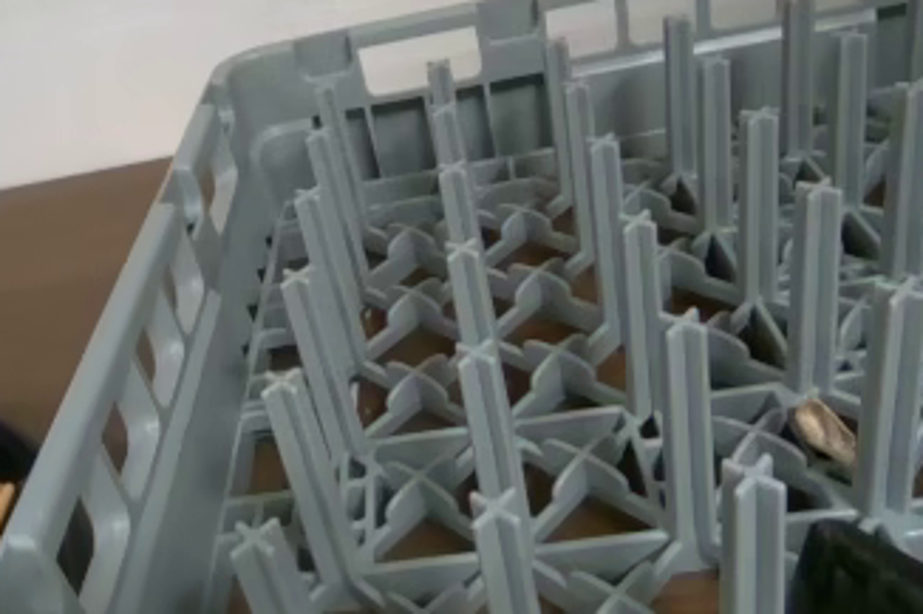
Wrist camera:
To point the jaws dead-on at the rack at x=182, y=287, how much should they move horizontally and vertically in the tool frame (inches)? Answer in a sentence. The in-plane displacement from the gripper axis to the rack at x=182, y=287 amounts to 2.4 in left and 3.4 in down.
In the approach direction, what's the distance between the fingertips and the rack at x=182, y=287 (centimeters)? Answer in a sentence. The along-axis distance from the fingertips to the rack at x=182, y=287 works out to 22.3 cm.
